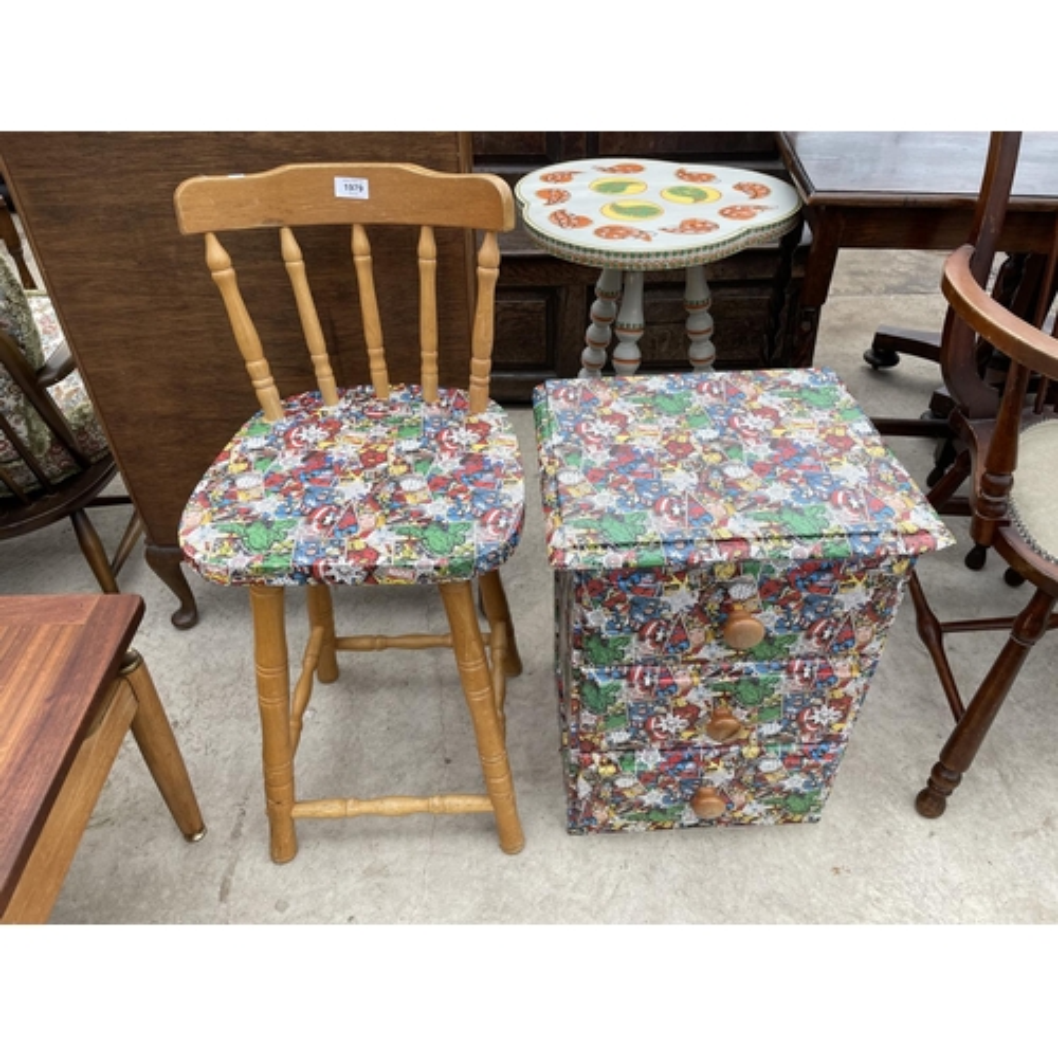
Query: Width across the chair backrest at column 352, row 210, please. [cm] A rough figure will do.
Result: 38
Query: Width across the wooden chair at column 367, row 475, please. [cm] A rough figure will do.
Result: 37
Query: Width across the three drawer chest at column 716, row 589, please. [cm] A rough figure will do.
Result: 40
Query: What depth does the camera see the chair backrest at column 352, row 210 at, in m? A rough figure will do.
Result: 1.33
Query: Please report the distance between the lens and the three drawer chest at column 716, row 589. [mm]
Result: 1235
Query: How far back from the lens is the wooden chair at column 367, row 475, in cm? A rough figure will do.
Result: 133
